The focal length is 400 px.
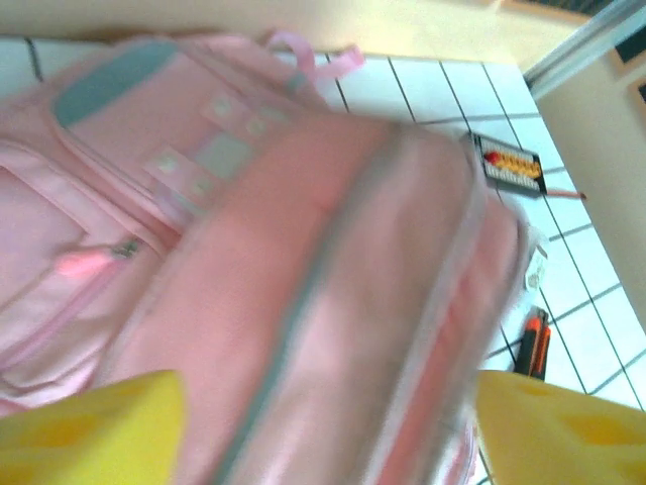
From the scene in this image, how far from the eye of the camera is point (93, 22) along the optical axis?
1.123 ft

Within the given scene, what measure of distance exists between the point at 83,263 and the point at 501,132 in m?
0.58

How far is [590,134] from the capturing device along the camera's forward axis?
669 millimetres

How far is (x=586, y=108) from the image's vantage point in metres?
0.67

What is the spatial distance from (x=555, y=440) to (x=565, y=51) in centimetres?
78.5

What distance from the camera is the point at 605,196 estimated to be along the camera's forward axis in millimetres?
660

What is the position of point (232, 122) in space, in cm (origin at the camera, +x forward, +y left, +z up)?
(33.2, 7.4, 10.2)

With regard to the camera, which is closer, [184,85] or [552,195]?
[184,85]

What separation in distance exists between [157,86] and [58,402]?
0.966 ft

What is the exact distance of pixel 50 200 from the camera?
0.26m

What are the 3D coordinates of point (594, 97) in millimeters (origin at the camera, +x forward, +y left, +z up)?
(658, -455, 245)

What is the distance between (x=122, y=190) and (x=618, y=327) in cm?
66.5

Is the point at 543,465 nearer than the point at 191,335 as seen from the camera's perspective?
Yes

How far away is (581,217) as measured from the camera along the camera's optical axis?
62.6cm

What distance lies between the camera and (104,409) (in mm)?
71

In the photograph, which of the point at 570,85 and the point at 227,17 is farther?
the point at 570,85

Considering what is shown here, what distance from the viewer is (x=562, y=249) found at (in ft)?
1.89
